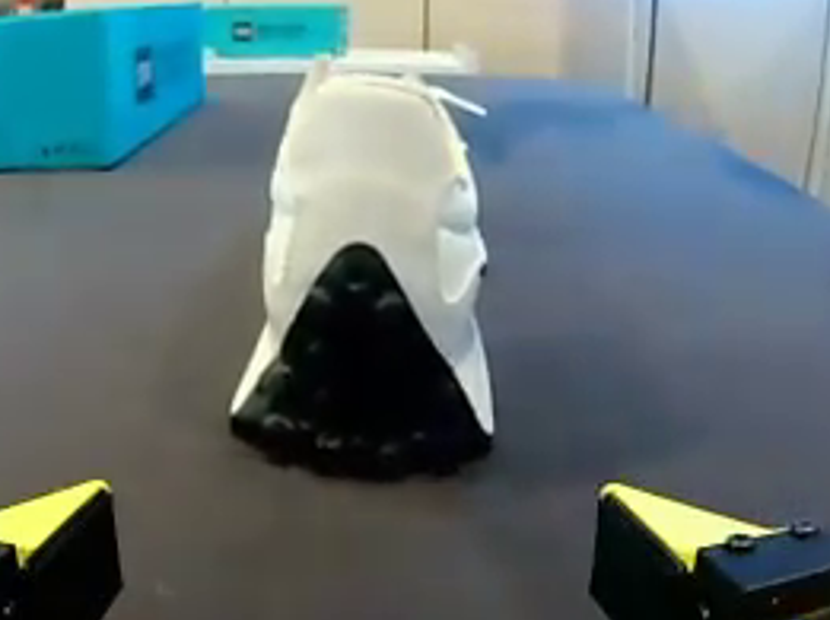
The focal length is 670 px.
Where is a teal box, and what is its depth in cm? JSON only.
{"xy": [233, 27], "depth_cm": 188.0}
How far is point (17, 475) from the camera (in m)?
0.20
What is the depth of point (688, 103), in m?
2.25
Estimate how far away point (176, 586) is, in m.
0.16
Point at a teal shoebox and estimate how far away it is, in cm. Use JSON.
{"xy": [36, 90], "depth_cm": 53.6}
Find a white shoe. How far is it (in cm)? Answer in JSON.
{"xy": [370, 383], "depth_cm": 19.9}
